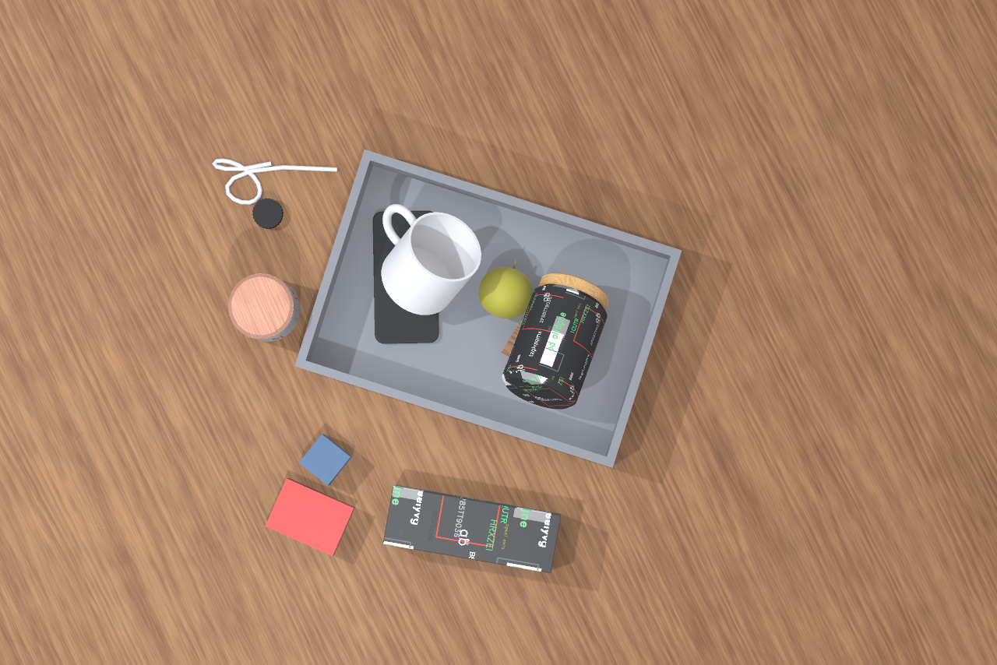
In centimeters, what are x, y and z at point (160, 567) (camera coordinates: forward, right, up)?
(358.5, -39.3, -27.3)

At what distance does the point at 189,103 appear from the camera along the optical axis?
11.818ft

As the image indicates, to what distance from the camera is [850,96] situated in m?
3.596

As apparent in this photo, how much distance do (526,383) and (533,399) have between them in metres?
0.047

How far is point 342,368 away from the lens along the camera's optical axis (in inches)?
141.26

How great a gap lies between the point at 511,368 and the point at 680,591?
0.340 meters

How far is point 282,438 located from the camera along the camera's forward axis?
3589mm

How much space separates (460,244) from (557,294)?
5.19 inches

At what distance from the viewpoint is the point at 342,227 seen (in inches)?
138.62

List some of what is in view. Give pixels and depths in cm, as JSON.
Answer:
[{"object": "jar", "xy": [556, 341], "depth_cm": 347.4}]

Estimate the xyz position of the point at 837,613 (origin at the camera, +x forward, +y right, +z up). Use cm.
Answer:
(357.7, 39.3, -32.5)

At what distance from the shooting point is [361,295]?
11.780ft

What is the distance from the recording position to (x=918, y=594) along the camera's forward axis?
11.736ft

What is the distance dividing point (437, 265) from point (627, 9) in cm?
37.3

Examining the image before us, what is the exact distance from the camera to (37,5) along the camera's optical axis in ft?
11.835
